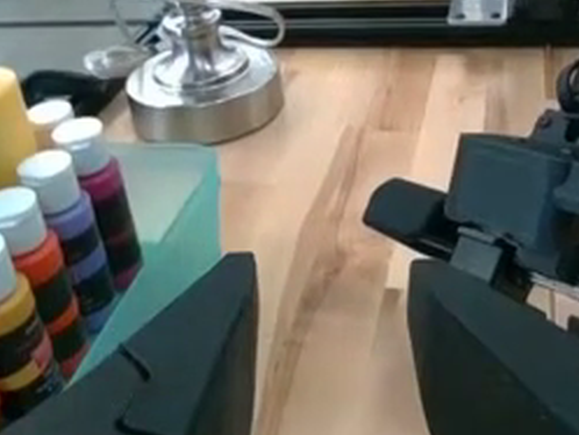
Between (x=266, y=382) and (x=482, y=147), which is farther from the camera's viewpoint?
(x=266, y=382)

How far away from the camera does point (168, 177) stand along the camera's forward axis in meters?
0.45

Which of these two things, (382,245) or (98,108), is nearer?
(382,245)

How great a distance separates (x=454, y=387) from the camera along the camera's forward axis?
0.09 m

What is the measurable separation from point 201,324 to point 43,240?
0.28 metres

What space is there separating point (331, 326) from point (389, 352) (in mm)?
34

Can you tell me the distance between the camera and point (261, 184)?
51.7 cm

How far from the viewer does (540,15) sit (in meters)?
0.63

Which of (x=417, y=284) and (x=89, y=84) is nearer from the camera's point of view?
(x=417, y=284)

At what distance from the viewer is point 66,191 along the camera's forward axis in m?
0.37

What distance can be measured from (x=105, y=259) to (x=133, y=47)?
0.28m

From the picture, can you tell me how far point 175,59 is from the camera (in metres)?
0.58

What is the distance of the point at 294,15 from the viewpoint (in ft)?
2.42

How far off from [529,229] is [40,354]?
0.712ft

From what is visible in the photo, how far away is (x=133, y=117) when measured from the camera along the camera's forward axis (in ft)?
1.93

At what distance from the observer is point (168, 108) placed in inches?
22.10

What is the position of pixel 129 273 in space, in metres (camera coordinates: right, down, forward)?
(-0.091, 0.031, 0.426)

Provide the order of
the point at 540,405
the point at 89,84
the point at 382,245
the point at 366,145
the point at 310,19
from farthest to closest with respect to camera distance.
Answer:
the point at 310,19 > the point at 89,84 > the point at 366,145 > the point at 382,245 > the point at 540,405

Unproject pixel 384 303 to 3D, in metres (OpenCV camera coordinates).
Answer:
(0.050, 0.045, 0.408)

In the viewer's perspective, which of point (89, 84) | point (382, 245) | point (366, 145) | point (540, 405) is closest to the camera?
point (540, 405)

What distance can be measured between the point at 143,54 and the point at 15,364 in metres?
0.36

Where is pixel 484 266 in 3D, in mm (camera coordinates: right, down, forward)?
(79, 19, 313)

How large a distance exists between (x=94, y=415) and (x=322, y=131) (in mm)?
513
